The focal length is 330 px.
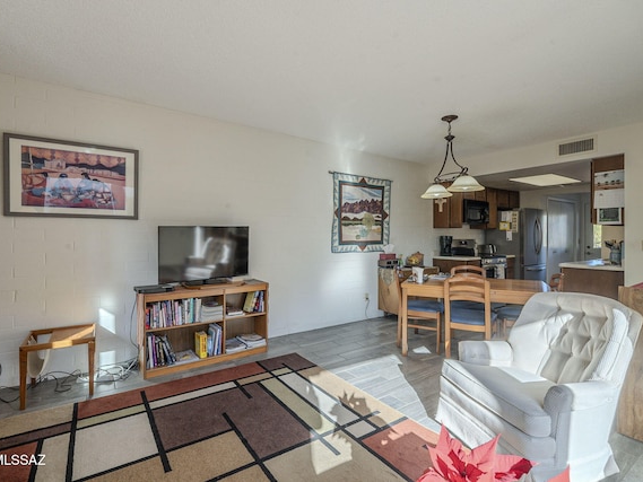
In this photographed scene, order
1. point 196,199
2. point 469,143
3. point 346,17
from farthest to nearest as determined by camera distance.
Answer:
point 469,143
point 196,199
point 346,17

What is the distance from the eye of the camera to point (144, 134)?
10.3 ft

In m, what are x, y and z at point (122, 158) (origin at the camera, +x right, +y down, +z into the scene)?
(-1.84, -0.76, 2.99)

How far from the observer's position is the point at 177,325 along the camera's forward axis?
294cm

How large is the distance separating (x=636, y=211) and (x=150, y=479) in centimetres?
499

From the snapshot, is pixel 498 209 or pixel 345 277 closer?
pixel 345 277

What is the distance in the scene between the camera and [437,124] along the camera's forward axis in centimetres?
375

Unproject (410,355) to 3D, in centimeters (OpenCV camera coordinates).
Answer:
(93, 120, 353)

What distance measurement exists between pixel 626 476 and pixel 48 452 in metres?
3.18

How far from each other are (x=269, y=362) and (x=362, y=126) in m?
2.75

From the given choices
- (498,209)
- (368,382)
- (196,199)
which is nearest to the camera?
(368,382)

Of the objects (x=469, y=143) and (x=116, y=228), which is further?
(x=469, y=143)

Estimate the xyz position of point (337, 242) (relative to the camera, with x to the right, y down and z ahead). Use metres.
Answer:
(0.21, 0.02, 4.64)

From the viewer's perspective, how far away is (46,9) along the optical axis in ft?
5.94

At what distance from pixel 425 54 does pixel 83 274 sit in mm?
3273

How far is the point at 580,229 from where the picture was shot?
25.3ft

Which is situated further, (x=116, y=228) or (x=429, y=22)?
(x=116, y=228)

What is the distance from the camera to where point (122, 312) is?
303 centimetres

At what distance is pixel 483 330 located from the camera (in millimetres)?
3191

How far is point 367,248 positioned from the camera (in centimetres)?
499

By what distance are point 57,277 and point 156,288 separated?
80 centimetres

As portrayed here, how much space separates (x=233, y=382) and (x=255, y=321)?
932 millimetres

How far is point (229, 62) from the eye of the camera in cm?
240
